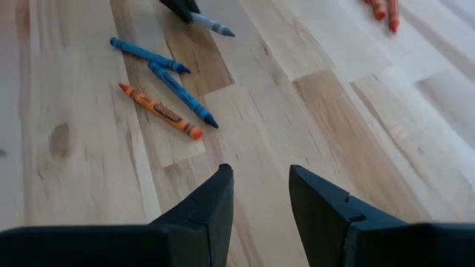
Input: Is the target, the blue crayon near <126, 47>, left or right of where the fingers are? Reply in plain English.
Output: Left, no doubt.
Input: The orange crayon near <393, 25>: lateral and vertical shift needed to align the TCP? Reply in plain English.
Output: Just 13.1 cm right and 7.2 cm up.
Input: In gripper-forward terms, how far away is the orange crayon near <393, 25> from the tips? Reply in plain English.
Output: The orange crayon near <393, 25>: 14.9 cm.
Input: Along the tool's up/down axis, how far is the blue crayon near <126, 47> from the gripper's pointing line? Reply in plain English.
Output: Approximately 5.3 cm up.
